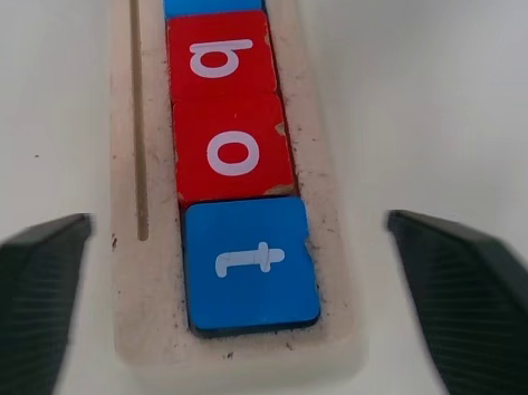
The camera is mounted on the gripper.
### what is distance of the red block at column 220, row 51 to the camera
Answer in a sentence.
Relative to the camera, the red block at column 220, row 51 sits at a depth of 0.135 metres.

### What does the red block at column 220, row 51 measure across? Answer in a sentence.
To fit around the red block at column 220, row 51, the fingers should spread 0.032 metres.

